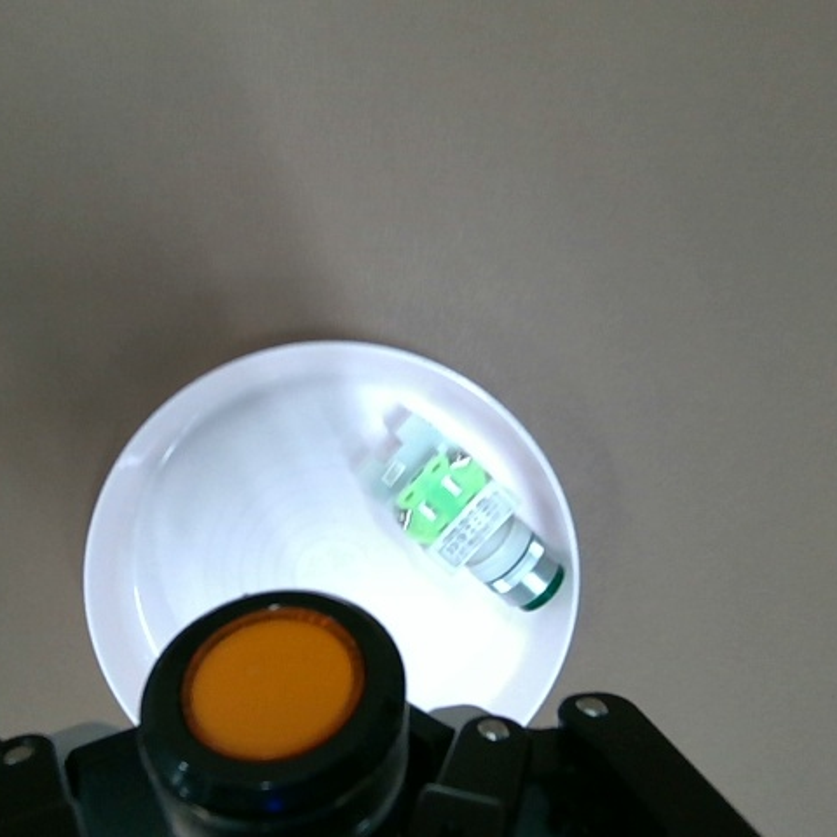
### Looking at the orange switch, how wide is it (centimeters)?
about 2.7 centimetres

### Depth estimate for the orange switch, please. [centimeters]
about 10.1 centimetres

